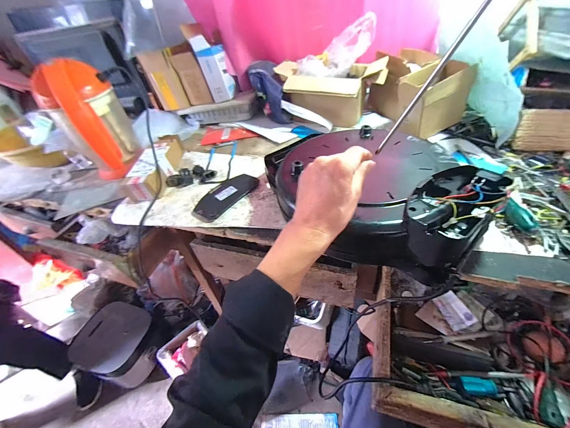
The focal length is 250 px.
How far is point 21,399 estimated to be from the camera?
1.04 metres

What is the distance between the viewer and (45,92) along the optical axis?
1.931 ft

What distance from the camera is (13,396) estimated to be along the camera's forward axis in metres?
1.04

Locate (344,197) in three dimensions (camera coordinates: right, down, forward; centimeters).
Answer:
(6.8, -1.9, 28.5)

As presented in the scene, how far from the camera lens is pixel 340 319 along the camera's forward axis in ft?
2.82

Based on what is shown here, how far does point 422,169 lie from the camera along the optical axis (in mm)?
429

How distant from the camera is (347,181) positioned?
284 millimetres

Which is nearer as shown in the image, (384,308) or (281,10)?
(384,308)

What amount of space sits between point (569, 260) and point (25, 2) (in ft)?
7.46

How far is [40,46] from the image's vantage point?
2.847 ft

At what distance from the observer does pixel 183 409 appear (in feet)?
0.78

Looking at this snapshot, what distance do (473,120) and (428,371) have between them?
63.0 centimetres

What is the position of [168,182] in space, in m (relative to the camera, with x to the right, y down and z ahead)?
(-0.314, -0.084, 0.671)

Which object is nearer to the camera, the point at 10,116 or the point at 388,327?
the point at 388,327

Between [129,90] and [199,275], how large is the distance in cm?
74.0

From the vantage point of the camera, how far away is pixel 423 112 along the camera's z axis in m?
0.59

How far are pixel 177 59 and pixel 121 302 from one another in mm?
1022

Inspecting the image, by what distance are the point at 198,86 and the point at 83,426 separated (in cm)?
131.9

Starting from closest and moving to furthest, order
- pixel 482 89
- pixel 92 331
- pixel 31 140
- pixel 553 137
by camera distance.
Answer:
pixel 553 137, pixel 482 89, pixel 31 140, pixel 92 331

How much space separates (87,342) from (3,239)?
67.8cm

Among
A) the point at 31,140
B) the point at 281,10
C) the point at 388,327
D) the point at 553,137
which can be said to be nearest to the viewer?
the point at 388,327

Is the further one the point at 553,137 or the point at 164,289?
the point at 164,289

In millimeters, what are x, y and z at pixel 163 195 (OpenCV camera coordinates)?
(-315, -48, 647)
